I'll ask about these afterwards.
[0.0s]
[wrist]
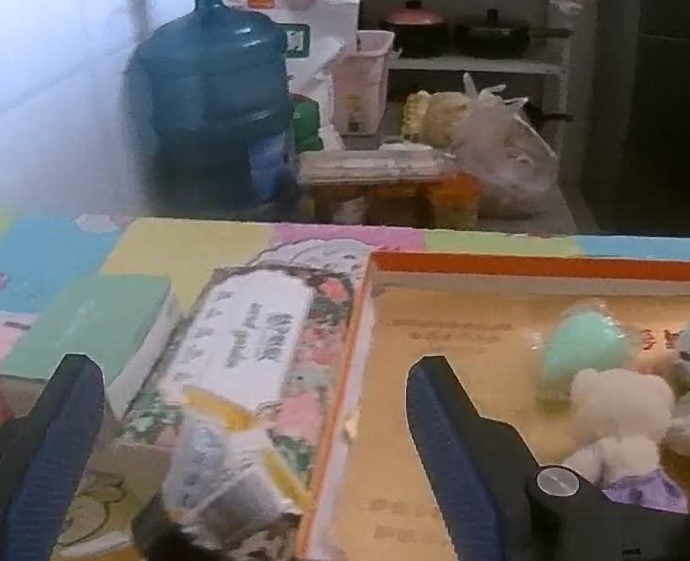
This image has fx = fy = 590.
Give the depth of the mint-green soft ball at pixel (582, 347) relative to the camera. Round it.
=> The scene depth at the mint-green soft ball at pixel (582, 347) is 0.29 metres.
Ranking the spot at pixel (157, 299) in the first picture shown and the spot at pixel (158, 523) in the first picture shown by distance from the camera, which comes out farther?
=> Of the spot at pixel (157, 299) in the first picture shown and the spot at pixel (158, 523) in the first picture shown, the camera is farther from the spot at pixel (157, 299) in the first picture shown.
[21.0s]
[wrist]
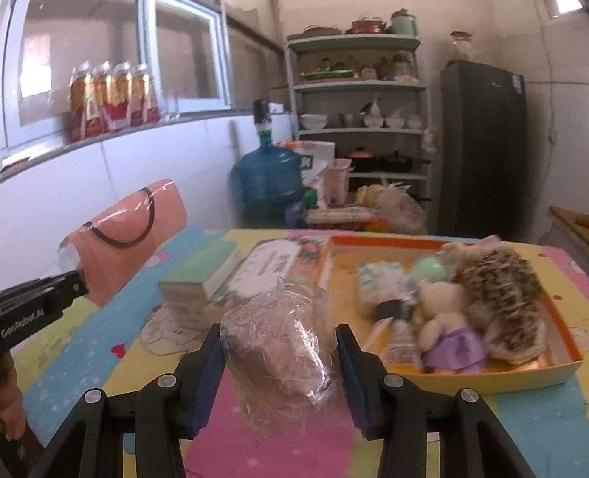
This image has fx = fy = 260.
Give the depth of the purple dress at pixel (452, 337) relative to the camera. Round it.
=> The purple dress at pixel (452, 337) sits 0.18 metres from the camera.
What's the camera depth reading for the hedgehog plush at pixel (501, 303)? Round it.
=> The distance between the camera and the hedgehog plush at pixel (501, 303) comes out to 0.18 metres.
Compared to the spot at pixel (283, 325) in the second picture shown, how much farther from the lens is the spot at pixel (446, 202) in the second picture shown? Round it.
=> The spot at pixel (446, 202) in the second picture shown is more remote from the camera than the spot at pixel (283, 325) in the second picture shown by 1.74 metres.
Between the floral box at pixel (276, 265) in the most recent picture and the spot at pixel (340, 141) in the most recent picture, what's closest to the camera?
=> From the camera's viewpoint, the closer of the floral box at pixel (276, 265) in the most recent picture and the spot at pixel (340, 141) in the most recent picture is the floral box at pixel (276, 265) in the most recent picture.
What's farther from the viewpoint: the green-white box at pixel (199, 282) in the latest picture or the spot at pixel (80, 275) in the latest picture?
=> Given the green-white box at pixel (199, 282) in the latest picture and the spot at pixel (80, 275) in the latest picture, the farther one from the lens is the green-white box at pixel (199, 282) in the latest picture.
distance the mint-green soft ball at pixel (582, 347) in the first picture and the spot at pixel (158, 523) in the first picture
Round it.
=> The mint-green soft ball at pixel (582, 347) in the first picture and the spot at pixel (158, 523) in the first picture sit about 0.22 metres from each other.
